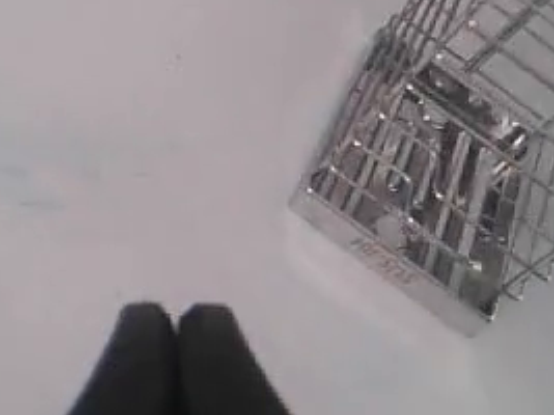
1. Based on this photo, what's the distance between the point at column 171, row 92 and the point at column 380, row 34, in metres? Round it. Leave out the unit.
0.16
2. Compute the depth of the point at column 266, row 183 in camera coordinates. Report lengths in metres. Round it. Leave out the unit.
0.45
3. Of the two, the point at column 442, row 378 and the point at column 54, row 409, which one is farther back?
point at column 442, row 378
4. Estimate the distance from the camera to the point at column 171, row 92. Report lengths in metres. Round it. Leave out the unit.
0.45
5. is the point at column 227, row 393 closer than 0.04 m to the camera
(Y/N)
N.
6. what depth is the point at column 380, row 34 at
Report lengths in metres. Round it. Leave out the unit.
0.56
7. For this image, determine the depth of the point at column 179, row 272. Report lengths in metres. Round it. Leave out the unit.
0.39
